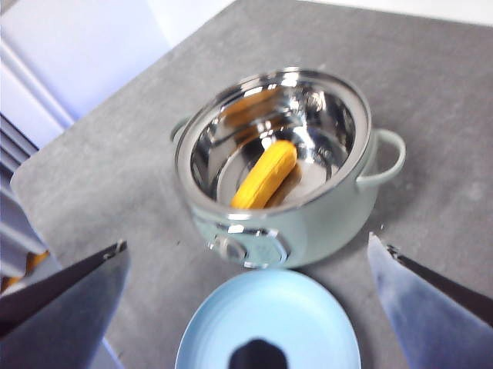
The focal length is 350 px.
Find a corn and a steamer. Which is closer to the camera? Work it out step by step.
Corn: at (266, 175), depth: about 44.2 cm
Steamer: at (308, 215), depth: about 34.8 cm
Compare the depths: 34.8 < 44.2
Closer to the camera: steamer
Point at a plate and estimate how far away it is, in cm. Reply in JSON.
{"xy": [269, 323], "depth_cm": 40.2}
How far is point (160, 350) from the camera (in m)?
0.427
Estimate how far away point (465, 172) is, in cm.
45.4
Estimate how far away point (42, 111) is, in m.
1.342
